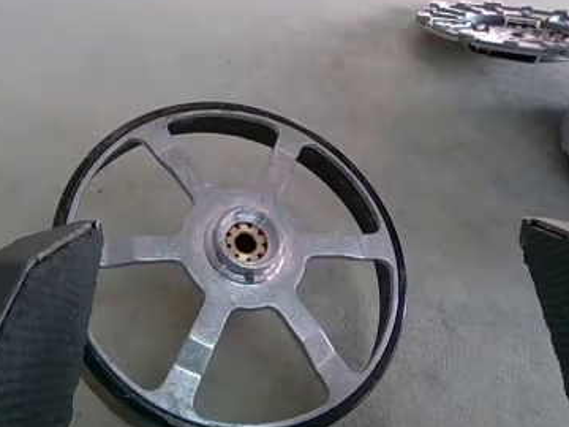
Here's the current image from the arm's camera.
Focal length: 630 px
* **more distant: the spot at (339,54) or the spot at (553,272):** the spot at (339,54)
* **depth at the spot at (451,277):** 17.1 centimetres
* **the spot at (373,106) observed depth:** 22.4 centimetres
